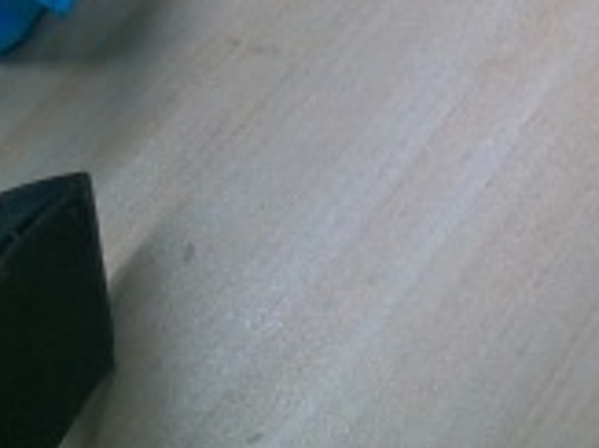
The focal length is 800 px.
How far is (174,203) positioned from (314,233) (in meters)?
0.019

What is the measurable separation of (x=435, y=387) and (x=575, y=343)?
0.72 inches

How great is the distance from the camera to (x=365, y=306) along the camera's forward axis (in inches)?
4.02

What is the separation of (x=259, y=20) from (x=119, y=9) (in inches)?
0.84

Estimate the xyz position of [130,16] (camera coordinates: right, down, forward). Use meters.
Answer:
(-0.025, -0.031, 0.122)

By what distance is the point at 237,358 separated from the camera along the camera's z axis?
0.102 meters

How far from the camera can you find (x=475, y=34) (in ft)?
0.375

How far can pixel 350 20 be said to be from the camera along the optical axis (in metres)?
0.118

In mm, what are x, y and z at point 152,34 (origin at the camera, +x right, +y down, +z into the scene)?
(-21, -28, 121)

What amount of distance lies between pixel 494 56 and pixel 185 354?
0.193 ft

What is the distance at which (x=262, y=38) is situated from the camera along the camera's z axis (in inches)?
4.66

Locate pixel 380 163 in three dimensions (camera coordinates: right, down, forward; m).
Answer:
(0.011, -0.008, 0.109)

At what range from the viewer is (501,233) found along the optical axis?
4.06 inches

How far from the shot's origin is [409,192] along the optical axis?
107 millimetres

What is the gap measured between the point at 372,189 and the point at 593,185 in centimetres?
3.0

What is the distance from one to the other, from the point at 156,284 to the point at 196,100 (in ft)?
0.088

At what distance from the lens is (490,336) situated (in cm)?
9.9

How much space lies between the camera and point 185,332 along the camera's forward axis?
0.340ft
